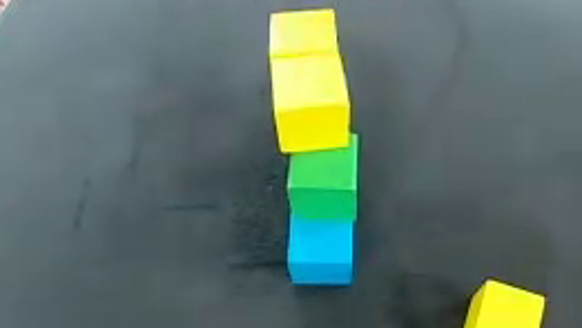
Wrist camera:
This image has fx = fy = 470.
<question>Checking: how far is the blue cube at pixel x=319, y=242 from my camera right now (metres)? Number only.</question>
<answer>0.219</answer>
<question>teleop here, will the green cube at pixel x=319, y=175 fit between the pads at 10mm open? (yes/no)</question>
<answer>no</answer>
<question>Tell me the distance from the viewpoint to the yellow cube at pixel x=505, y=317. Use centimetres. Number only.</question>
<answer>20.0</answer>
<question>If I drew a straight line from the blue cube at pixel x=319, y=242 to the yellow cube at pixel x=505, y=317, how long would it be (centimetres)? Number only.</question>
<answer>9.3</answer>
